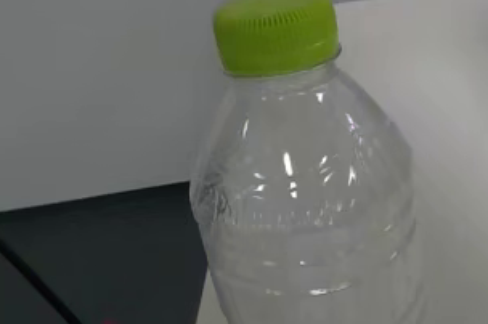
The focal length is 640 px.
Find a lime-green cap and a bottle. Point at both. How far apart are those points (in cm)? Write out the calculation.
Lime-green cap: pixel (289, 29), depth ~ 14.9 cm
Bottle: pixel (305, 214), depth ~ 15.7 cm
Gap in the image plane ~ 4.4 cm
Depth gap = 15.7 - 14.9 = 0.8 cm
Distance = sqrt(gap in the image plane**2 + depth gap**2) = sqrt(4.4**2 + 0.8**2) = 4.5 cm
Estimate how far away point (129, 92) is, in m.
1.777
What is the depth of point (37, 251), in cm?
177.1
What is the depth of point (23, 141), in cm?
182.1
